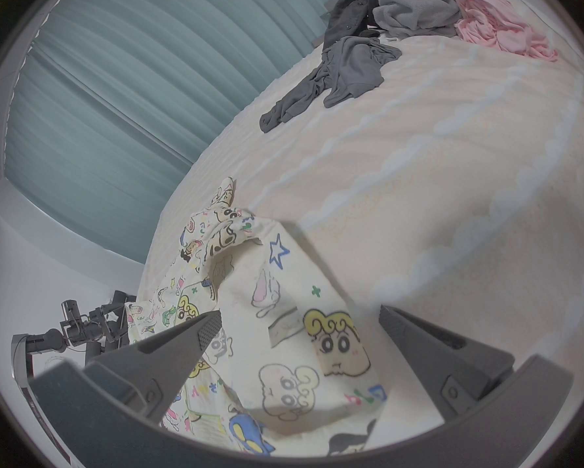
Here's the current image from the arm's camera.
Question: depth of the point at (305, 179)
In inches, please. Use a full sentence.
Answer: The range from the camera to the point at (305, 179) is 6.7 inches.

Question: Work out how far the point at (298, 356) is from the camera's viewpoint. In inches, please. Use a full sentence.
Answer: The distance between the lens and the point at (298, 356) is 3.7 inches.

Question: What's nearer the camera in this picture, the point at (211, 351) or the point at (272, 109)? Use a full sentence.
Answer: Of the point at (272, 109) and the point at (211, 351), the one nearer the lens is the point at (211, 351).

Question: Give the depth of the point at (258, 117) relative to the camera. In inches, please. Use a full sentence.
Answer: The camera sees the point at (258, 117) at a depth of 18.0 inches.

Question: The point at (300, 116) or the point at (299, 280), farther from camera? Use a full sentence.
Answer: Of the pair the point at (300, 116) and the point at (299, 280), the one farther out is the point at (300, 116).

Question: Can you estimate how far the point at (211, 351) is from the point at (298, 356), in inches? Use a full sentence.
Answer: The actual distance between the point at (298, 356) and the point at (211, 351) is close to 4.4 inches.

